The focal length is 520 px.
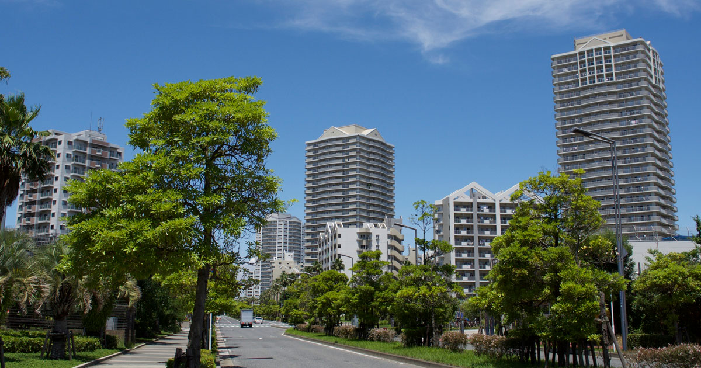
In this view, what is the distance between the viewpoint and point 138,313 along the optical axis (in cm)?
3628

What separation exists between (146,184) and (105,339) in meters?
17.7

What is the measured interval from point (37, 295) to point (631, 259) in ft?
148

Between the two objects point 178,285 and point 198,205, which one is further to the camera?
point 178,285

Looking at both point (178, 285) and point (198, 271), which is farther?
point (178, 285)

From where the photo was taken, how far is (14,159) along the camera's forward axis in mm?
17094

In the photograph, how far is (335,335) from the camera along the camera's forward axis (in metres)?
40.4

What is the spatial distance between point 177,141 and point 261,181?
232cm

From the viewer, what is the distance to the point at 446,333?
23.4 metres

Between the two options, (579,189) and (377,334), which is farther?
(377,334)

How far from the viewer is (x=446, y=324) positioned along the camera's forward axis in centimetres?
2766

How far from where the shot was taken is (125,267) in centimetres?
1170

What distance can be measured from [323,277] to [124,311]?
17926mm

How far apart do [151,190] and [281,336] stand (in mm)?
38141

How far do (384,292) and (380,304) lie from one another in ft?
4.38

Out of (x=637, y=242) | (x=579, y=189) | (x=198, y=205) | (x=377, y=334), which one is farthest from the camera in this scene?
(x=637, y=242)

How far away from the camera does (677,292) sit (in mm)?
21641

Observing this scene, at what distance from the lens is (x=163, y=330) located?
181 ft

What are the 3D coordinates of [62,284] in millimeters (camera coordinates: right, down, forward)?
(-11365, 3958, 20422)

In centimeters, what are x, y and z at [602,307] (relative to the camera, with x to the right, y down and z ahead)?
(718, 352, 1473)

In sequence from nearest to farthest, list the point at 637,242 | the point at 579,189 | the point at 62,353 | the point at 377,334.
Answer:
1. the point at 579,189
2. the point at 62,353
3. the point at 377,334
4. the point at 637,242

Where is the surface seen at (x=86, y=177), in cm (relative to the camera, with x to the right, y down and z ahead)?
(-636, -16, 1245)

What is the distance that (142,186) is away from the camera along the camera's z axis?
39.0 ft
